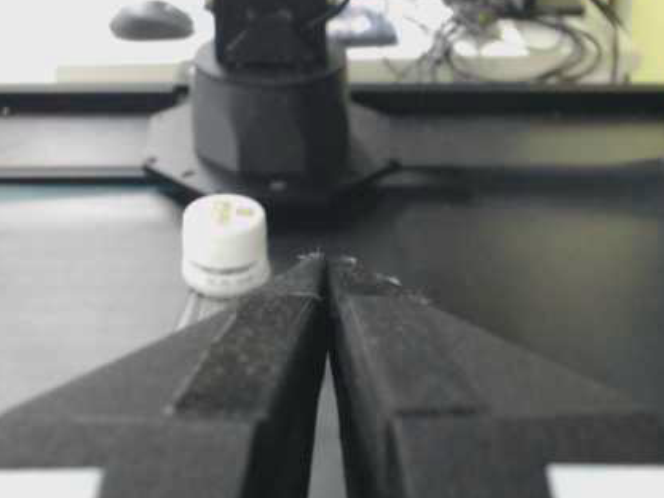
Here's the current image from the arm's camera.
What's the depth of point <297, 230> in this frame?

69.9 centimetres

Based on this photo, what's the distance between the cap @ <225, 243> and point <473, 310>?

27.8 centimetres

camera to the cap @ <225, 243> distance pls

36.1 centimetres

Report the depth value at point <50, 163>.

80.1 centimetres

